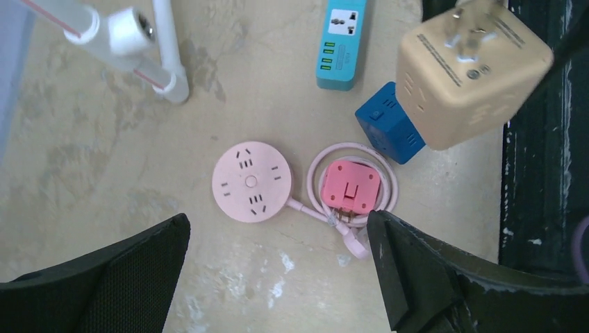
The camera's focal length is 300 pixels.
Moving at the same steady speed straight from the camera, which could the gripper reach last, the plug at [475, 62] or the teal power strip?
a. the plug
b. the teal power strip
-> b
To slide the plug toward the centre of the photo, which side of it should you push on, right or left?
a. left
b. right
-> b
Zoomed in at the bottom of this image and scrolling up, which of the round pink power socket at [252, 176] or the plug comes into view first?
a. the round pink power socket
b. the plug
-> a
If a depth image from this camera shows near things brighter, would the plug appear darker than the round pink power socket at [252, 176]?
a. yes
b. no
-> b
Does nudging the plug on its right side, as the camera sees it, move it farther or closer, relative to the round pink power socket at [252, 176]?
a. closer
b. farther
-> a
To stack the blue cube socket at [395, 139] on top of the round pink power socket at [252, 176], which way across the picture must the blue cube socket at [395, 139] be moved, right or left?
a. right
b. left
-> b
